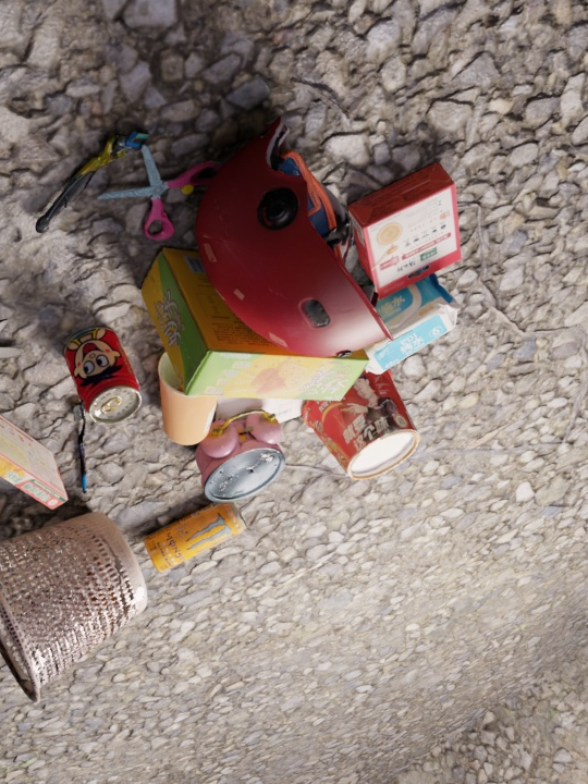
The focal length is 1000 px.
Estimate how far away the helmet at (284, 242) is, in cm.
96.9
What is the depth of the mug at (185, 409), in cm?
121.0
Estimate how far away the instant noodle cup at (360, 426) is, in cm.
134.5
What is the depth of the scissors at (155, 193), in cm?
98.8
